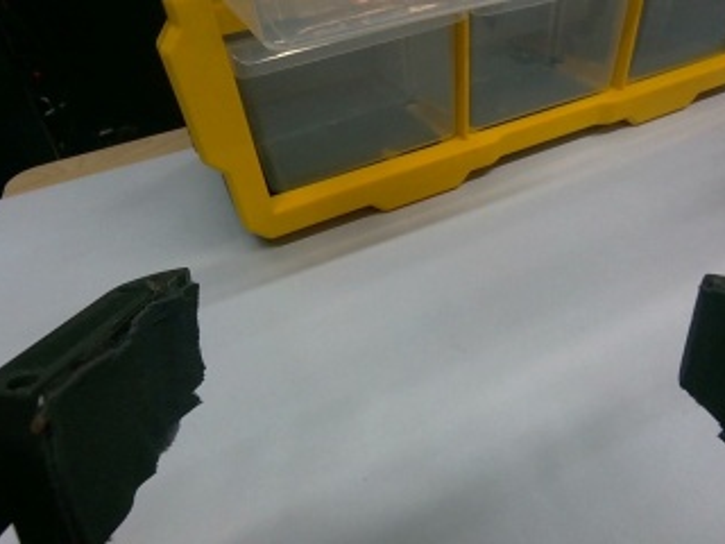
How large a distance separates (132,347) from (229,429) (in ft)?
0.419

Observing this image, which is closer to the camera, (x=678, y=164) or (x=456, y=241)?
(x=456, y=241)

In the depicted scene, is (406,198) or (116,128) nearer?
(406,198)

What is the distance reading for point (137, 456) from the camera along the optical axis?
0.075 meters

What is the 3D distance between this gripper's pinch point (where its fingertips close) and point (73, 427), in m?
0.073

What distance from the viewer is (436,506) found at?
15.9 cm

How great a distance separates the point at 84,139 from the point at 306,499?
1750mm

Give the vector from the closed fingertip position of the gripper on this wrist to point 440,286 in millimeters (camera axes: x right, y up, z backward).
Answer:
(21, 1, -122)

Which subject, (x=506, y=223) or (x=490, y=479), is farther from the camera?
(x=506, y=223)

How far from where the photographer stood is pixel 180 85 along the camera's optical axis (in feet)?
0.678

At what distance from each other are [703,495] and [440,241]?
157 millimetres

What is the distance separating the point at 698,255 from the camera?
22.7 cm

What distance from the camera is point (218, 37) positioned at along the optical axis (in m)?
0.202

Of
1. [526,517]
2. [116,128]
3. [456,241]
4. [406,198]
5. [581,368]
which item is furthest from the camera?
[116,128]

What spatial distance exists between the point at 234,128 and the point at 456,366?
143 mm

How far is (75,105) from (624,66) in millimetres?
1737

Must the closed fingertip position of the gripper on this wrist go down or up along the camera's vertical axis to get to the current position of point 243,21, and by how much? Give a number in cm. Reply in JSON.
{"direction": "up", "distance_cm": 10.6}

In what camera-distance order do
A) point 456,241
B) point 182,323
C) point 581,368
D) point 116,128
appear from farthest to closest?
point 116,128 > point 456,241 > point 581,368 > point 182,323

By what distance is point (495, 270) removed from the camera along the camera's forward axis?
0.782ft

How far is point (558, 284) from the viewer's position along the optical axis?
8.88 inches

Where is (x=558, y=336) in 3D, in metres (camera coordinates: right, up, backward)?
(0.083, -0.027, -0.203)

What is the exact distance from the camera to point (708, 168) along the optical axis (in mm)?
278

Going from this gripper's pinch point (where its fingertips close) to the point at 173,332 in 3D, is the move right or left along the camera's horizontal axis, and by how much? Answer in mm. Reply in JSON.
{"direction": "left", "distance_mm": 49}

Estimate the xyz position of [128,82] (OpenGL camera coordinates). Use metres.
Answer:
(-0.757, 0.614, -1.641)

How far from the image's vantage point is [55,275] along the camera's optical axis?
282 millimetres

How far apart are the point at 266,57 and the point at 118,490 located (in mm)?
188

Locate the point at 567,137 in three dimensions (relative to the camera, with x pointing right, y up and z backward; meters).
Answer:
(0.139, 0.091, -0.324)
